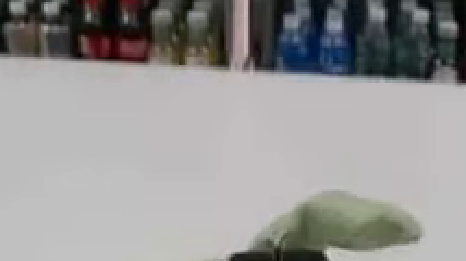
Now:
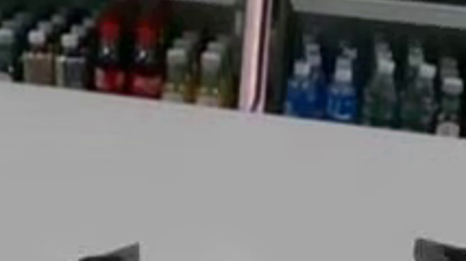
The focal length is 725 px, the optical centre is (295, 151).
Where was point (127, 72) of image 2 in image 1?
[112, 37]
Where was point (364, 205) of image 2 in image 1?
[336, 161]
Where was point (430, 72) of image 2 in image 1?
[424, 17]
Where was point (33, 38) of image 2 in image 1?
[14, 8]
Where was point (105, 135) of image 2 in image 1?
[62, 104]
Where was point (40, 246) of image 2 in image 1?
out of view
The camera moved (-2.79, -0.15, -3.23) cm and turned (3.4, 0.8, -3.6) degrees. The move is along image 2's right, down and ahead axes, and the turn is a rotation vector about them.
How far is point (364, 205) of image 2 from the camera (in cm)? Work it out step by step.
Match in image 1: (336, 161)
Lens distortion: small
Without the rotation = (336, 161) rotated by (-3.4, -0.8, 3.6) degrees = (324, 206)
Disparity in x = 324 − 364 = -40 px
Pixels from centre = 324 − 295 = 29 px
Depth = (focal length × move right − pixels from centre × move ahead) / disparity = (725 × (-2.79) − 29 × (-3.23)) / (-40) = (-2022.75 − (-93.67)) / (-40) = -1929.08 / (-40) = 48.2 cm
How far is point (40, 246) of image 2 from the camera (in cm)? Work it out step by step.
Match in image 1: out of view, so can't triangulate
Depth ≈ 40.3 cm
